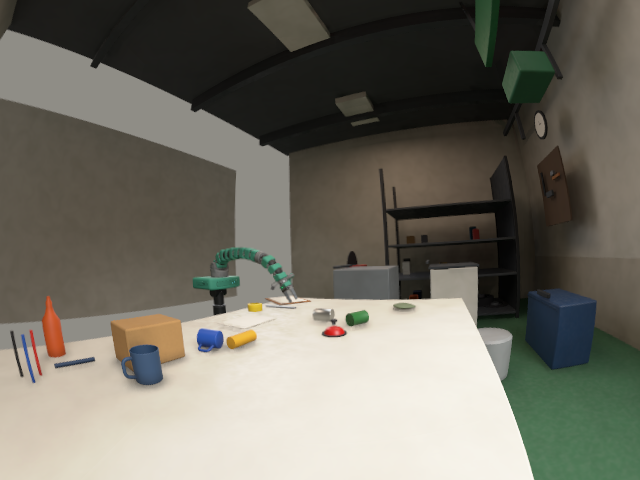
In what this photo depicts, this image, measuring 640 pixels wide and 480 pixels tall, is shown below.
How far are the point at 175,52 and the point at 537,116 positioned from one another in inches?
211.24

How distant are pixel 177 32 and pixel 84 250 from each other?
4.34 meters

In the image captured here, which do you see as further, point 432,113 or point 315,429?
point 432,113

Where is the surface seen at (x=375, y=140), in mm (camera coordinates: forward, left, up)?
(5977, -1367, 2451)

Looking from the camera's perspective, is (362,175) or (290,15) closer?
(290,15)

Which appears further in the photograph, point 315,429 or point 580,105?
point 580,105

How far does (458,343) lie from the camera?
0.81 m

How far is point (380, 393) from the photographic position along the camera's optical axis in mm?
545

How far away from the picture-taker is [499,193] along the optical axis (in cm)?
398.5

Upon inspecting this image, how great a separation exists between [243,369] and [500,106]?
6215 millimetres

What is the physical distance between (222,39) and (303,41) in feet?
3.71

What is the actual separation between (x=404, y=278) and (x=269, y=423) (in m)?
3.86

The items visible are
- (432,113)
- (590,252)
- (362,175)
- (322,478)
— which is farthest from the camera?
(362,175)

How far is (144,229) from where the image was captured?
16.725ft

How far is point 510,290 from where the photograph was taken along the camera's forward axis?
3562 millimetres

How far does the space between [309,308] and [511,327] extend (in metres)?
3.03

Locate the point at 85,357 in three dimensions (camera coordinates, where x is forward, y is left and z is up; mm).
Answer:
(579, 826, -414)

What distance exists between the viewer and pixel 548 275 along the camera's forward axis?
3538 mm

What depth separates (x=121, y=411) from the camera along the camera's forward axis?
369 mm

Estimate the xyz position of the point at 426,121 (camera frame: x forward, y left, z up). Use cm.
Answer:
(518.3, -244.2, 271.7)

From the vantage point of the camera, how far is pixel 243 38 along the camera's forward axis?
2696 millimetres

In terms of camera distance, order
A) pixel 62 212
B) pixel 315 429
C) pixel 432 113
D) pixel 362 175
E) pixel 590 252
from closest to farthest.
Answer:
pixel 315 429 < pixel 590 252 < pixel 62 212 < pixel 432 113 < pixel 362 175

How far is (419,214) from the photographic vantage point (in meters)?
4.61
